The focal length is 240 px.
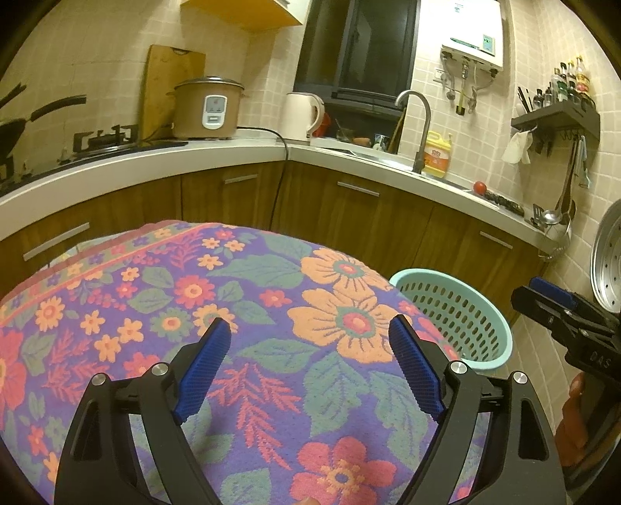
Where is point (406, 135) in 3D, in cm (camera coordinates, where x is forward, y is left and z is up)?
(107.5, -51.2, 65.0)

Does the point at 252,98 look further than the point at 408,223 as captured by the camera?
Yes

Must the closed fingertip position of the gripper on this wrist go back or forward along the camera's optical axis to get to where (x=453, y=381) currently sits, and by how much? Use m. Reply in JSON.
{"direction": "back", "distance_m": 0.069}

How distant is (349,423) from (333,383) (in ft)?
0.117

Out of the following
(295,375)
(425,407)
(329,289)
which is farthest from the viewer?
(329,289)

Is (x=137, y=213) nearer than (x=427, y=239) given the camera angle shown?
Yes

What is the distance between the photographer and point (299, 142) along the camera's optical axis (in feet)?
3.092

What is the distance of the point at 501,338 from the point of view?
1.054 ft

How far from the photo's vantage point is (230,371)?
0.521ft

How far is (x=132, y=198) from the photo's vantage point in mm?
344

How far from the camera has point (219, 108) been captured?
25.66 inches

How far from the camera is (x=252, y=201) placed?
0.718m

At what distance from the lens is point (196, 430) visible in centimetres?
11.2

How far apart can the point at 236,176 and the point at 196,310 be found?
1.618 ft

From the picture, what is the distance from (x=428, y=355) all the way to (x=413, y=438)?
11.1cm

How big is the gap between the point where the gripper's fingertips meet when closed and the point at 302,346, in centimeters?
7.5

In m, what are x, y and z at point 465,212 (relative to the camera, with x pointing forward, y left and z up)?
(0.613, -0.477, 0.139)

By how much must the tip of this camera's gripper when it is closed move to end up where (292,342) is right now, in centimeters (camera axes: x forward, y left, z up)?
(6.5, 1.5, -3.8)

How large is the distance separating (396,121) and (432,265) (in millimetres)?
852

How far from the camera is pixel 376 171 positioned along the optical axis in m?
0.690

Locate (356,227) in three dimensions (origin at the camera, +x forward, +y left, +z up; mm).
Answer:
(806, -159, 106)

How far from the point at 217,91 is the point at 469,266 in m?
1.037

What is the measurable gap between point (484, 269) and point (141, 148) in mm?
1040

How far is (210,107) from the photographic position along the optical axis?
0.633 meters

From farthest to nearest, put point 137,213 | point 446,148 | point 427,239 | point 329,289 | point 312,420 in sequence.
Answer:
point 446,148
point 427,239
point 137,213
point 329,289
point 312,420

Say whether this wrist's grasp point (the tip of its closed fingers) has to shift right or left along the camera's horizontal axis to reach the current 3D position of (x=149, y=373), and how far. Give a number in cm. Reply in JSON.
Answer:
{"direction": "left", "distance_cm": 5.6}
